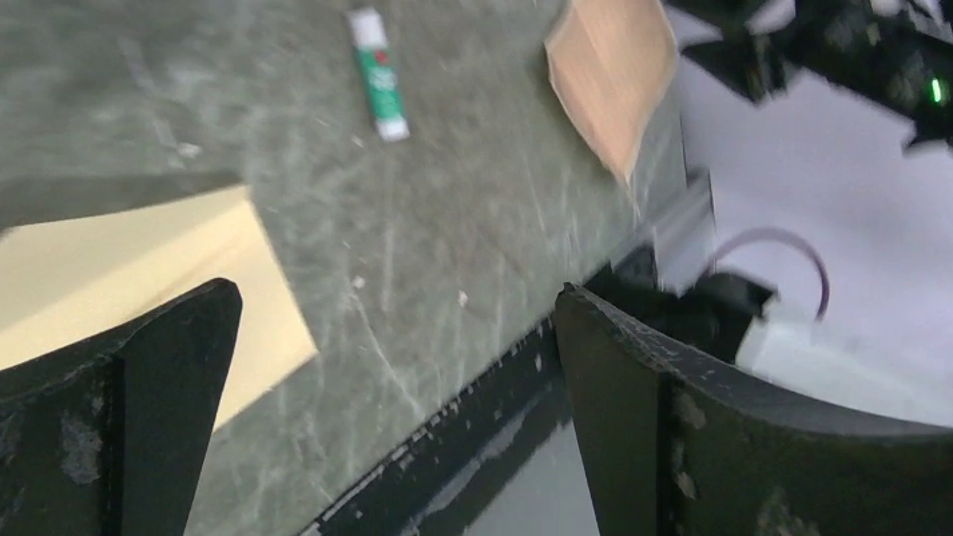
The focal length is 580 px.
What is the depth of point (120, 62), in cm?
28.3
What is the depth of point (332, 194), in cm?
37.4
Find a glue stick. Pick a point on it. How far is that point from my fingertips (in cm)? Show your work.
Where the fingertips would meet: pixel (394, 292), depth ≈ 14.9 cm
Glue stick: pixel (370, 39), depth ≈ 36.4 cm
Forward = object depth - fingertip depth = 36.4 - 14.9 = 21.5 cm
Right of the fingertips ≈ -2.4 cm
Down from the fingertips ≈ -13.4 cm
Total distance = √(forward² + right² + down²) = √(21.5² + (-2.4)² + (-13.4)²) = 25.4 cm
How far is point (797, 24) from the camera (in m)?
0.416
